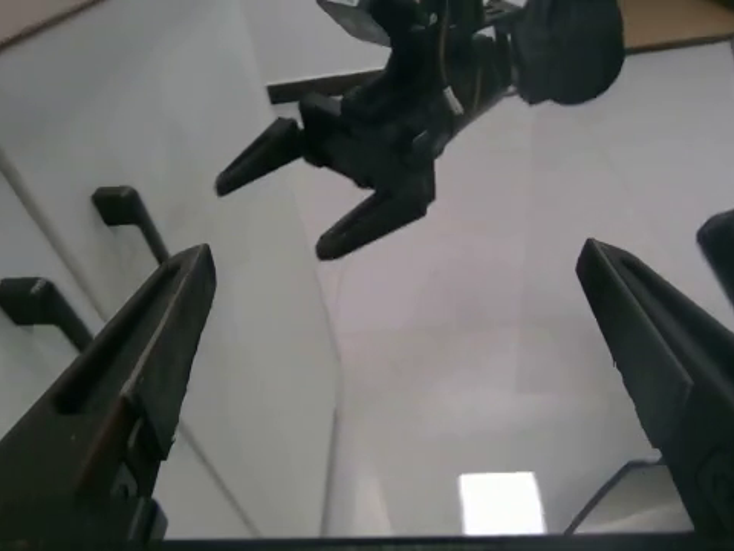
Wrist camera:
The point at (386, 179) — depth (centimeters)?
about 30.5 centimeters

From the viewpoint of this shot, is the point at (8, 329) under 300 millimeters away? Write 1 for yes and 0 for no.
1

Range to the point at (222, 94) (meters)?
about 0.484 meters

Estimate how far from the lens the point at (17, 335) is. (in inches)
about 8.9 inches

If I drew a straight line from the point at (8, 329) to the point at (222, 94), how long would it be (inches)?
about 13.1 inches

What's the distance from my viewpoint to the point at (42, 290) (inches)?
about 8.6 inches

